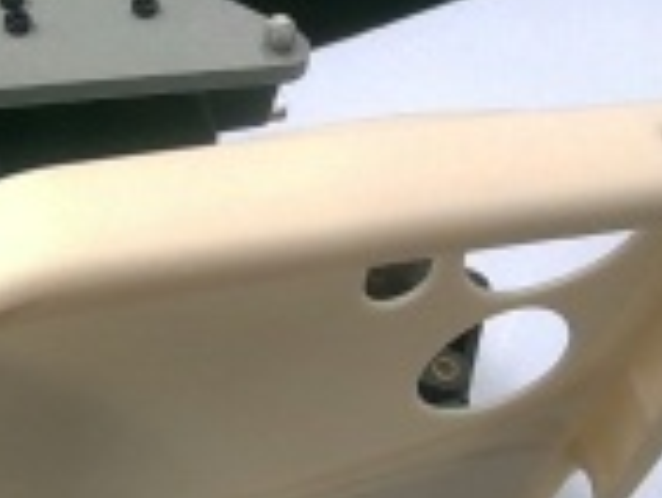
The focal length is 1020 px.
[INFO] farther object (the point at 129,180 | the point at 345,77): point at 345,77
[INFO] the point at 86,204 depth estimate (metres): 0.070
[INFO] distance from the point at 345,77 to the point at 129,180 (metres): 0.442
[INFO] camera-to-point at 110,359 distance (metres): 0.080
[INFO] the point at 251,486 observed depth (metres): 0.096
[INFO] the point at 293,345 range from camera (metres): 0.087
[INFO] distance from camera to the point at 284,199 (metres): 0.072
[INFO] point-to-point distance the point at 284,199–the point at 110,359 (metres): 0.020
